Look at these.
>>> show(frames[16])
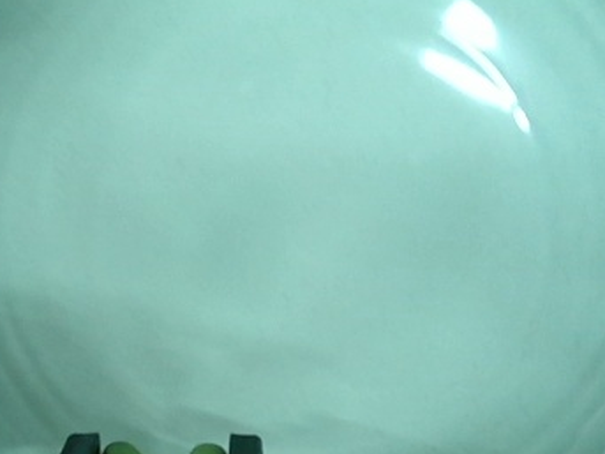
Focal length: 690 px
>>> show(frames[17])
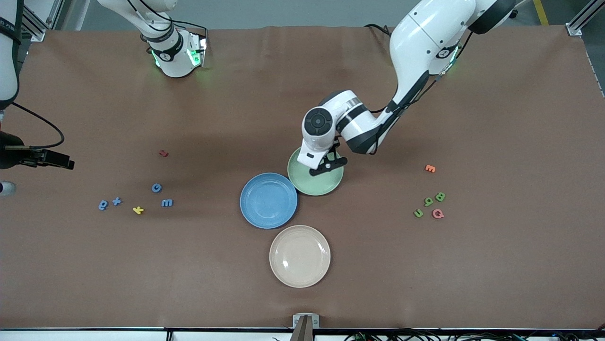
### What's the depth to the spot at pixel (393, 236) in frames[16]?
That's 0.170 m.

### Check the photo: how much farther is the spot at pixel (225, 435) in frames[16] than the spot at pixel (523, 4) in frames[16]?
About 0.030 m further away.

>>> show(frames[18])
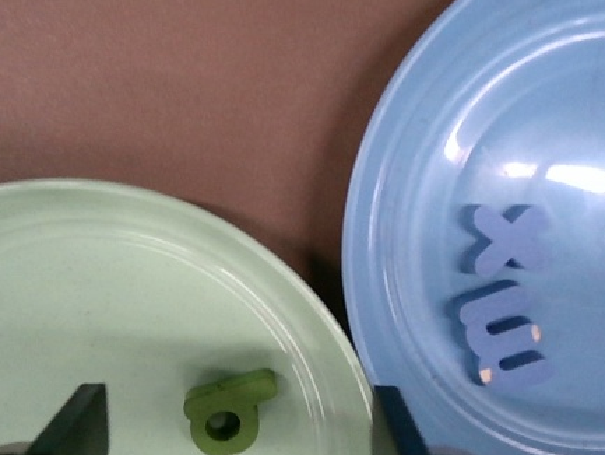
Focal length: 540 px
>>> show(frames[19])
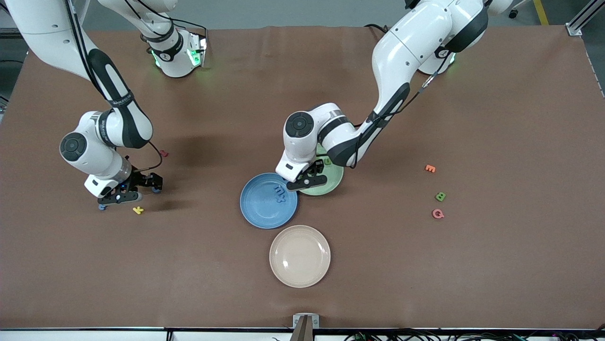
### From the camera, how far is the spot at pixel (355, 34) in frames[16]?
The spot at pixel (355, 34) in frames[16] sits about 0.156 m away.

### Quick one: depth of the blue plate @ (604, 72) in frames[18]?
I'd estimate 0.182 m.

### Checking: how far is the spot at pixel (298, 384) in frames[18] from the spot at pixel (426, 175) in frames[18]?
I'd say 0.083 m.

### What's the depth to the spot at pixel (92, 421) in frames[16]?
The depth is 0.179 m.

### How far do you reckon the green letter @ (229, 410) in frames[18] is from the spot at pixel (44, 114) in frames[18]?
That's roughly 0.119 m.

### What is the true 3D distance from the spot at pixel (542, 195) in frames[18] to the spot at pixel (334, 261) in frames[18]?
They're about 0.074 m apart.

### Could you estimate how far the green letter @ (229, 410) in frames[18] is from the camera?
The green letter @ (229, 410) in frames[18] sits about 0.182 m away.

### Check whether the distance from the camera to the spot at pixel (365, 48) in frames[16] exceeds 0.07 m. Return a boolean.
True

